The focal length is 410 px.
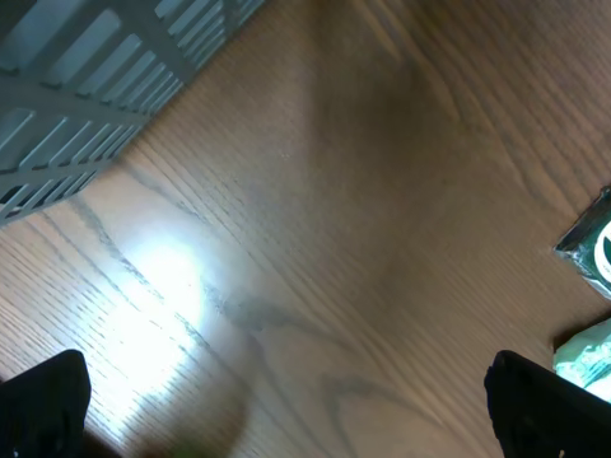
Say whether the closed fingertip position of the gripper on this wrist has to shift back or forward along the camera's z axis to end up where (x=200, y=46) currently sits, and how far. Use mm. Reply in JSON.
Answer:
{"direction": "forward", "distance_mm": 113}

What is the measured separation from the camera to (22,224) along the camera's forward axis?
0.29 metres

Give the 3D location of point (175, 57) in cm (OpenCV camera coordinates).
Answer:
(-6.2, -8.1, 19.2)

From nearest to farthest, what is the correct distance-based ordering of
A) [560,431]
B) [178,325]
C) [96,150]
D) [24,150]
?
[560,431] → [24,150] → [96,150] → [178,325]

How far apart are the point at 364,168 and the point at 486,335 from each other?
0.17m

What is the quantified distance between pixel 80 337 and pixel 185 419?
0.338 feet

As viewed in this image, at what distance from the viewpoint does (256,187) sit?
0.987 ft

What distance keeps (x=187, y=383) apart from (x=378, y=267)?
17.3cm

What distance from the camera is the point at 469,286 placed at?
32.9 cm

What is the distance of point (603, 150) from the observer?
323 mm

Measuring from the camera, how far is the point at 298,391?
32.7 centimetres

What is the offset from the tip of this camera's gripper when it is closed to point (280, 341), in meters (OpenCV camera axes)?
(-0.014, 0.053, 0.225)

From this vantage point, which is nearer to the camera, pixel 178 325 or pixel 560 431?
pixel 560 431

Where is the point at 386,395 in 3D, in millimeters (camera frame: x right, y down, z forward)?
(65, 134, 335)

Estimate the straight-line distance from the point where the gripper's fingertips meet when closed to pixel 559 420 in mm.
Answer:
54

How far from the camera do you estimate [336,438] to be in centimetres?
33.6

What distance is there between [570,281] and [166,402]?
13.15 inches

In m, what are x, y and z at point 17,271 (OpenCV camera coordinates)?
(-0.213, 0.031, 0.292)

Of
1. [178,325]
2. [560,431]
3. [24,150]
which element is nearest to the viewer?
[560,431]

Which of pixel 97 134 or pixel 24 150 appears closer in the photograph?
pixel 24 150

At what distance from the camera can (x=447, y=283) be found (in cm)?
32.6

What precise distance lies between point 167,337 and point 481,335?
24.7 cm

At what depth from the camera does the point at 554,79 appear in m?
0.31

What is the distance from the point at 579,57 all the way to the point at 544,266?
0.16 metres

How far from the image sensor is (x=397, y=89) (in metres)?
0.30

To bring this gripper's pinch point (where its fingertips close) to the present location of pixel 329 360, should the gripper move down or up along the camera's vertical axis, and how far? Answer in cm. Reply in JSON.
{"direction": "down", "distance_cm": 7.0}
